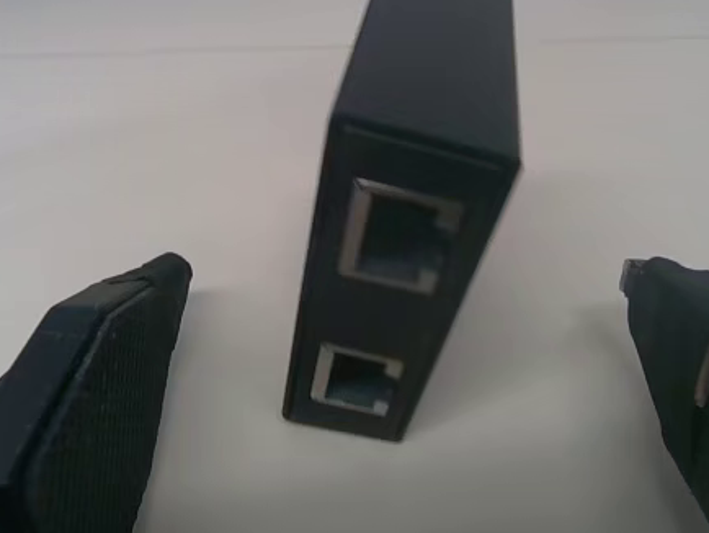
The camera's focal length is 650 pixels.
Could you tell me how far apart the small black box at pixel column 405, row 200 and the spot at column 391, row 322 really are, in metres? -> 0.018 meters
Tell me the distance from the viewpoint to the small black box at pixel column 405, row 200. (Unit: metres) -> 0.068 meters
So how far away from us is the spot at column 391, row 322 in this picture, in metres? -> 0.080 meters
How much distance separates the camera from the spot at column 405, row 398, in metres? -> 0.091 meters
